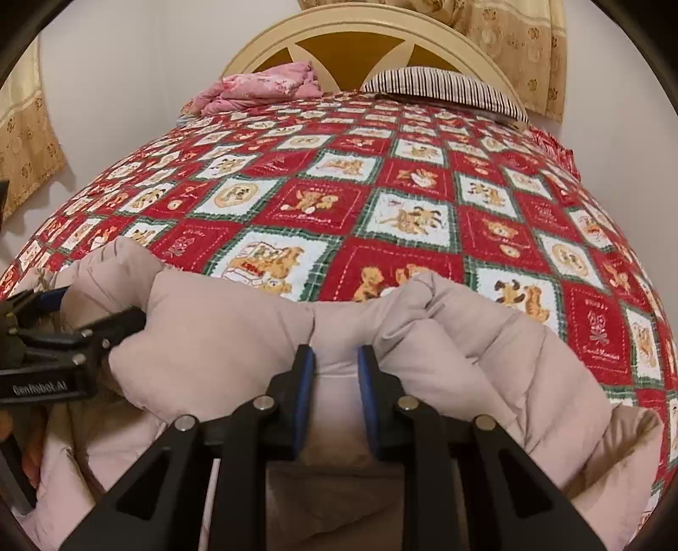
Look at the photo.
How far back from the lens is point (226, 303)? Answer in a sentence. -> It's 12.8 cm away.
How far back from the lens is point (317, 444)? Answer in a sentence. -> It's 8.7 cm away.
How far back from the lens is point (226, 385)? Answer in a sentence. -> It's 10.0 cm away.
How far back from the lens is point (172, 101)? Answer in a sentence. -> It's 111.3 cm away.
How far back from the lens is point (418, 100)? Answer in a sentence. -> It's 69.9 cm away.
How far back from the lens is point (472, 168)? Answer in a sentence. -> It's 29.6 cm away.
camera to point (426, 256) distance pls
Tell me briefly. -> Depth: 16.9 cm.
